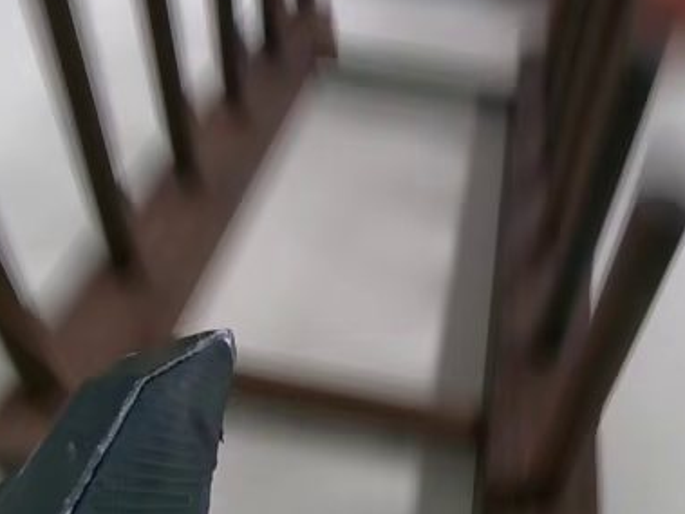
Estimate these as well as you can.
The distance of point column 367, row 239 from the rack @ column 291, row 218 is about 2.3 cm.
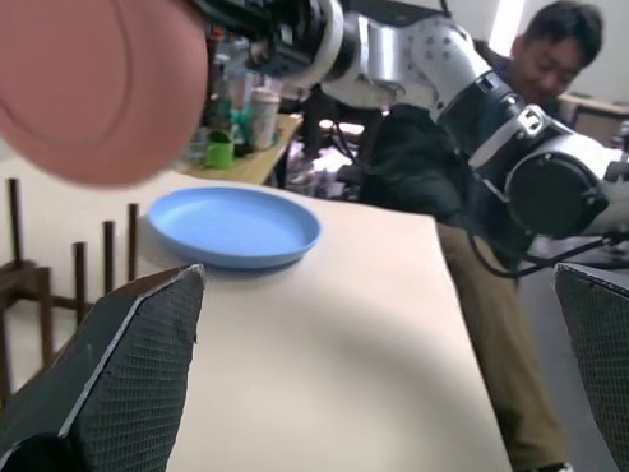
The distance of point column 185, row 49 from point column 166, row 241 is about 25.1 cm.
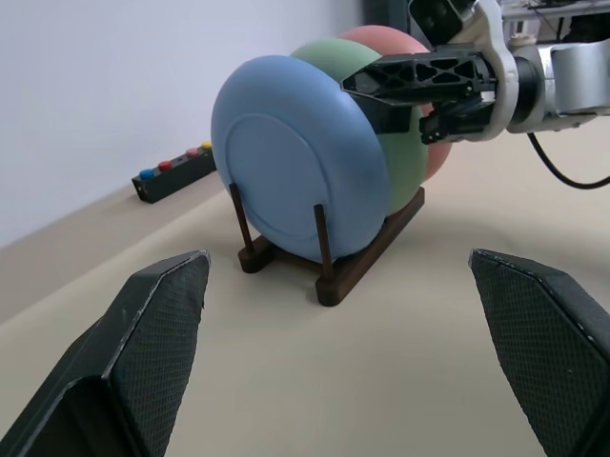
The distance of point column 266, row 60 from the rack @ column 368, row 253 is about 19.4 cm.
